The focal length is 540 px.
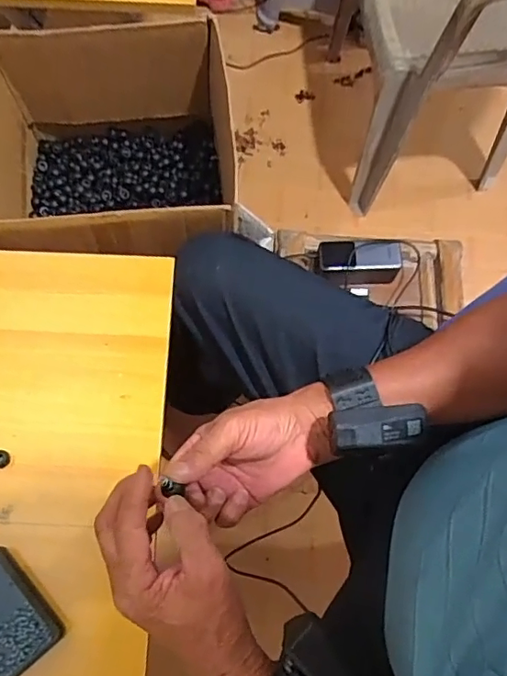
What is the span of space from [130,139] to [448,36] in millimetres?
495

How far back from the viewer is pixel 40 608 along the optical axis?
0.46m

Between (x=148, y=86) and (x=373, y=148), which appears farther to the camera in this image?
(x=373, y=148)

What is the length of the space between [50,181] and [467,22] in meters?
0.65

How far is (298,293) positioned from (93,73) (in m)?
0.44

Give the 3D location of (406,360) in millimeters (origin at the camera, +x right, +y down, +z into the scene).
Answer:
(119, 21, 432)

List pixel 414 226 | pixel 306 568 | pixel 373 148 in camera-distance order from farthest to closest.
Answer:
pixel 414 226 > pixel 373 148 > pixel 306 568

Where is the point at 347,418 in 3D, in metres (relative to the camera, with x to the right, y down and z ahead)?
(0.067, 0.060, 0.385)

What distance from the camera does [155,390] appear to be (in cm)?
55.8

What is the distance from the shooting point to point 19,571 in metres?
0.47

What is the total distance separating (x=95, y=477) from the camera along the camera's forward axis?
518 millimetres

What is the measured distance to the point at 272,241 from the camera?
0.91m

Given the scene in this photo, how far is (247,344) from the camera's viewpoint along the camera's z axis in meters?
0.57

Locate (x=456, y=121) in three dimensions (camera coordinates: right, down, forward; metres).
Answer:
(0.490, -0.511, 1.449)

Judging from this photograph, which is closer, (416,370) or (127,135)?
(416,370)

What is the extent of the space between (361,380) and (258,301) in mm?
173

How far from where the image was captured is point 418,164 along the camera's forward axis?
1.31m

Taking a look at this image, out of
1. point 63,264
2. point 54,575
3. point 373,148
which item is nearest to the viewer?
point 54,575

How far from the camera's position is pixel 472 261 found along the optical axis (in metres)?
1.23

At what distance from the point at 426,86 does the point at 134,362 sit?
0.75 meters

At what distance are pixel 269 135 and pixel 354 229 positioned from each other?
0.983 ft

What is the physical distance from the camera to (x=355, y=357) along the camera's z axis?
1.782 feet

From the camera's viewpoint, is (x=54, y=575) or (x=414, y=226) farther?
(x=414, y=226)
